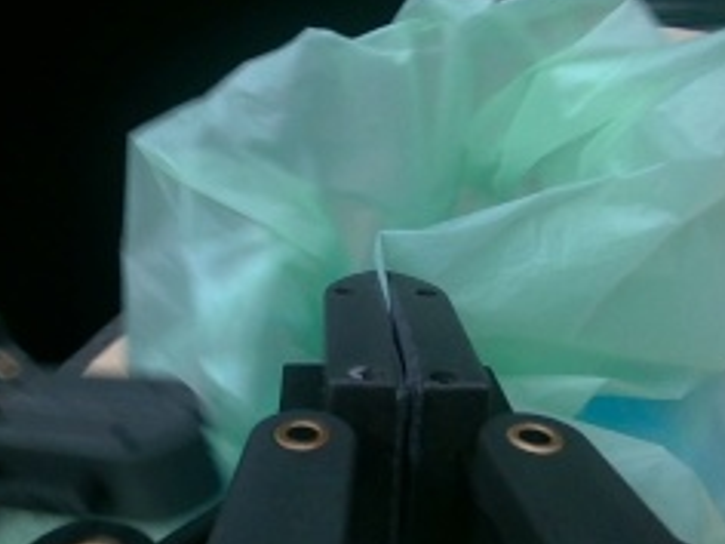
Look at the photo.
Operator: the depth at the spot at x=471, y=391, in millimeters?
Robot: 76
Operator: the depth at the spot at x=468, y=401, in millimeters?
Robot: 76
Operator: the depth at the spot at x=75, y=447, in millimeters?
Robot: 108
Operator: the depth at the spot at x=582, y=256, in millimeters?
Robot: 132
